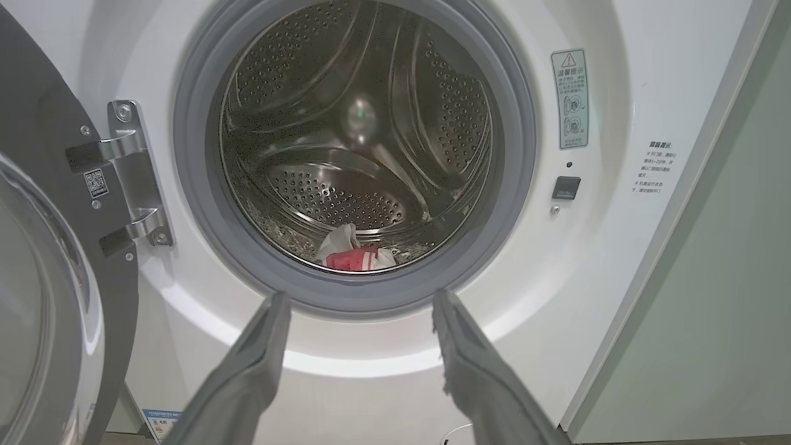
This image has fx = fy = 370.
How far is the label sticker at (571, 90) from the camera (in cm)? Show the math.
Actual span ~ 8.1 cm
Endpoints: (567, 51), (577, 146)
Apparent span = sqrt((577 - 567)**2 + (146 - 51)**2) = 96 px
Distance from the camera = focal length * actual span / apparent span = 370 * 8.1 / 96 = 31.2 cm
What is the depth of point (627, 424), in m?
0.541
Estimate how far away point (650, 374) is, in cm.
47.8
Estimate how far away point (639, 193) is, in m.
0.336
